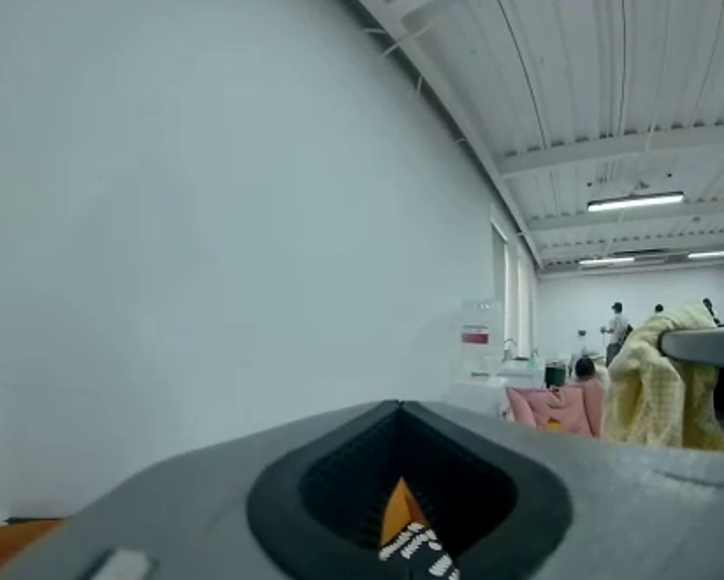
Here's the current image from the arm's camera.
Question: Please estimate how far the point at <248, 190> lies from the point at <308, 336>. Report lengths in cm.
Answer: 47.8 cm

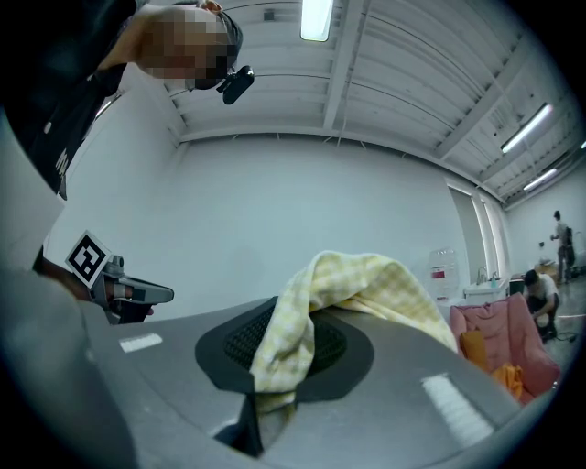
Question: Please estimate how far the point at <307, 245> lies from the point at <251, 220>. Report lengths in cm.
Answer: 53.3 cm

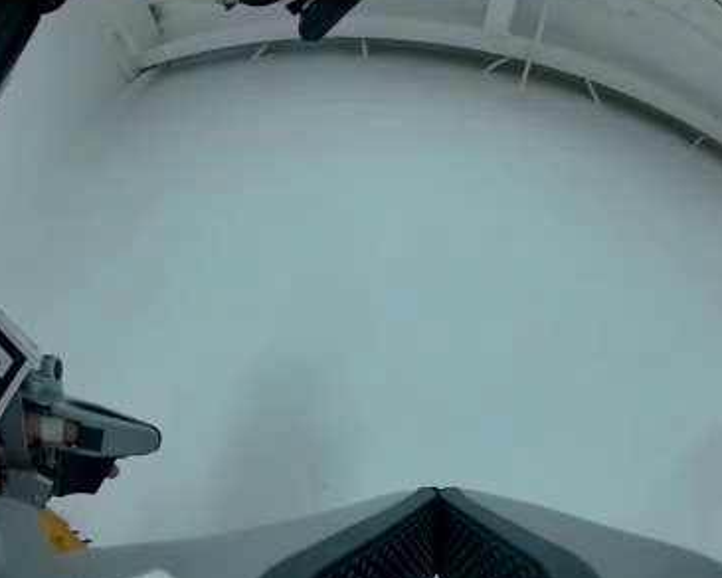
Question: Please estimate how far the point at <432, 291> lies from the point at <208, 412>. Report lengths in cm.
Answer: 64.7 cm

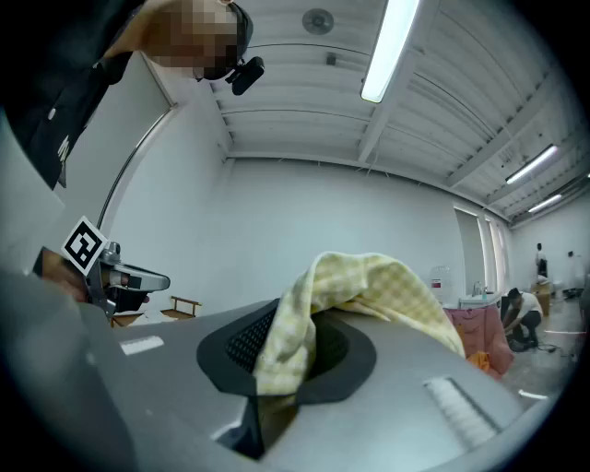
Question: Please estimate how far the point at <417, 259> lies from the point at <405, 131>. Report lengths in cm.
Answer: 164.6 cm

